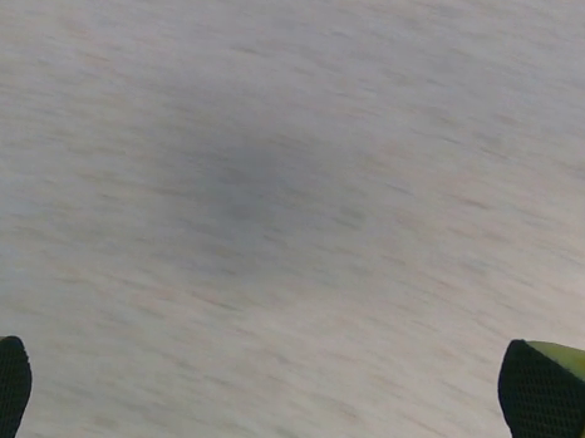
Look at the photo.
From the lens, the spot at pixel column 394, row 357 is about 230 millimeters away.
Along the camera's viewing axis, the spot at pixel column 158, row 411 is 216 millimeters out.
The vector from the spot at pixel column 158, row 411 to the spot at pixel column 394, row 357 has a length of 108 millimeters.
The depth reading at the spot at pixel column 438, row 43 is 282 millimeters.
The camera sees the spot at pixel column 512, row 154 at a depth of 264 millimeters.
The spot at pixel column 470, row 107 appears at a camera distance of 271 millimeters.
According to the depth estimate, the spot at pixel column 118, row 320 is 225 millimeters from the camera.
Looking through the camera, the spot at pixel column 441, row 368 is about 231 millimeters away.
